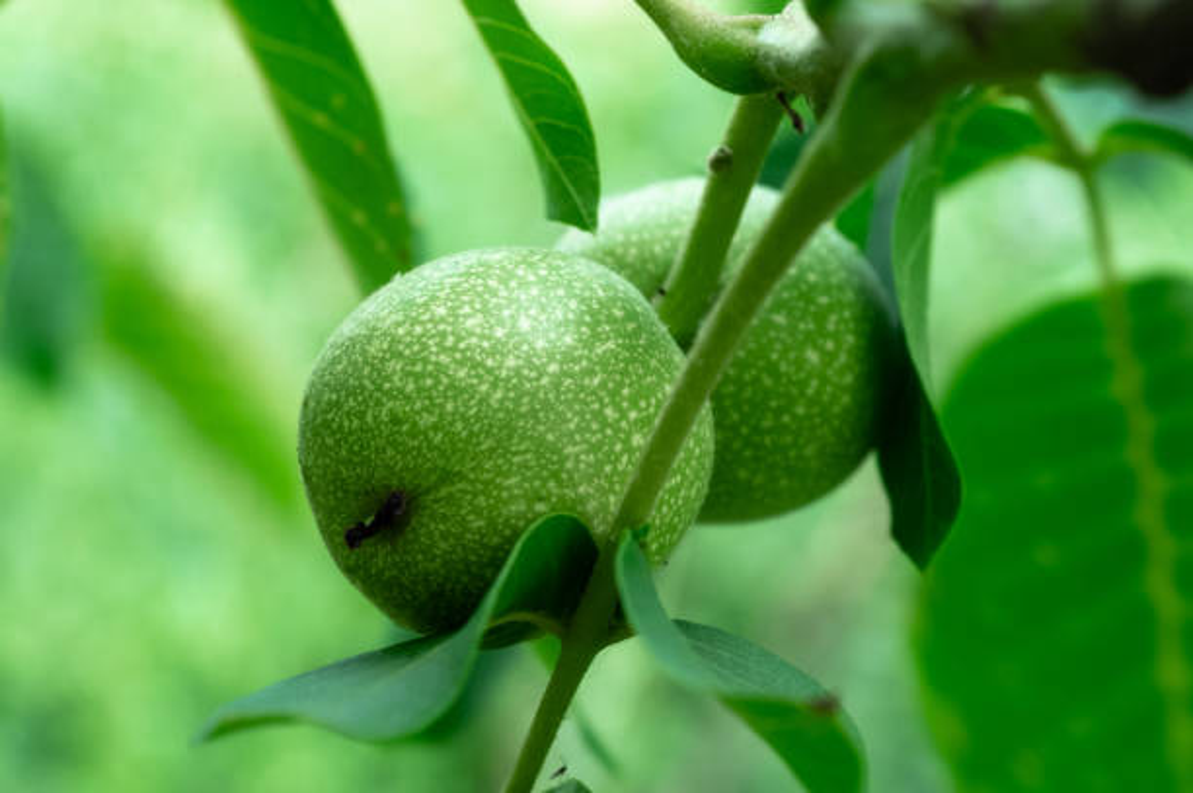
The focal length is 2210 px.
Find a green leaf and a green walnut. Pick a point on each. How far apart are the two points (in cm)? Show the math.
Green leaf: at (911, 367), depth ≈ 28.7 cm
Green walnut: at (486, 423), depth ≈ 23.7 cm
Difference across the image ≈ 5.3 cm
Depth difference = 28.7 − 23.7 = 5.0 cm
Total distance = √(difference across the image² + depth difference²) = √(5.3² + 5.0²) = 7.3 cm
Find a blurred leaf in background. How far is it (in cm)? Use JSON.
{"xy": [201, 369], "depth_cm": 47.4}
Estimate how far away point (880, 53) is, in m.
0.20
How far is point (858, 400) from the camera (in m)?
0.28
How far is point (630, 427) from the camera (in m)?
0.24
